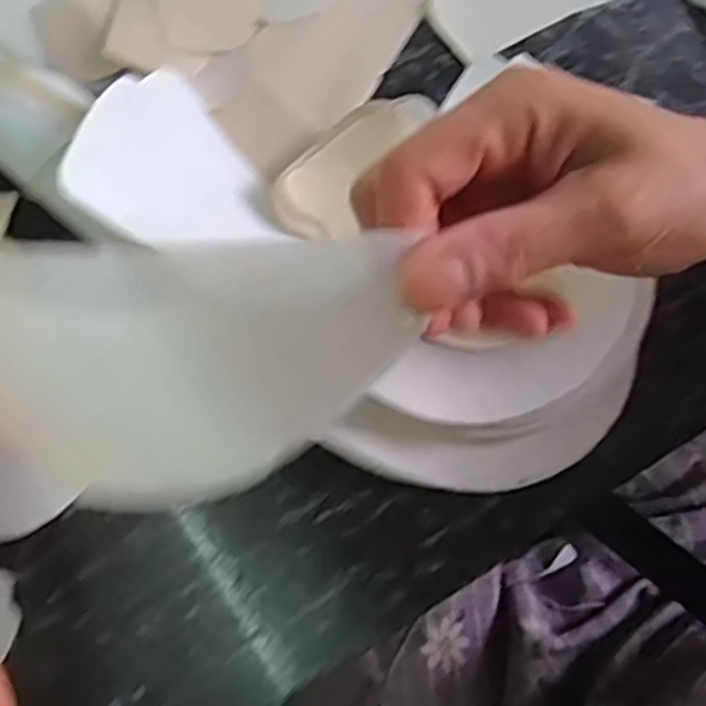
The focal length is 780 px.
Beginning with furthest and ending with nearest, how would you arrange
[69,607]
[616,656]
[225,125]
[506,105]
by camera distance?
[616,656] → [225,125] → [69,607] → [506,105]

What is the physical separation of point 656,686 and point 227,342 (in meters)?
0.296

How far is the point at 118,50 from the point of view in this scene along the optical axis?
1.071ft

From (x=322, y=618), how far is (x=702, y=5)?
348 millimetres

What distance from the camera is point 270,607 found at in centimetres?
31.1

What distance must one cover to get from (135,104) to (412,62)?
0.137 m

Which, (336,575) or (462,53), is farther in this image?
(462,53)

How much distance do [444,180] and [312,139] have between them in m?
0.158

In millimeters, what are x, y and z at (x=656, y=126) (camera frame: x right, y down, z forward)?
(78, -59, 201)

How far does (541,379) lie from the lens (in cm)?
31.4

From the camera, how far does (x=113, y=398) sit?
208mm

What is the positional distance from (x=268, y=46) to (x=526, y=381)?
18.9cm

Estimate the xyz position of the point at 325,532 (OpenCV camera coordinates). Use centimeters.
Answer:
(-1.2, 6.9, 31.5)

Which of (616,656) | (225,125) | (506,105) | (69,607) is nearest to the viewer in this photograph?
(506,105)

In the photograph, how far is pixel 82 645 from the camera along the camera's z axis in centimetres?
29.8

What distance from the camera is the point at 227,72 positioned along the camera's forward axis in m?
0.340

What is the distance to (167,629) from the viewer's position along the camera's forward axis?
0.305 m

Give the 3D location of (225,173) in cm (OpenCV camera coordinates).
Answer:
(-5.5, -7.7, 32.4)

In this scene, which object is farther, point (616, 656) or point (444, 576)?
point (616, 656)

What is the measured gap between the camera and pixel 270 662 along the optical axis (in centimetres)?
30.6

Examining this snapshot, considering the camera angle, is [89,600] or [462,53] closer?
[89,600]

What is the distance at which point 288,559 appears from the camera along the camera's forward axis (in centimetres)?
31.4

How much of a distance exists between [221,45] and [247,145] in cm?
5.0
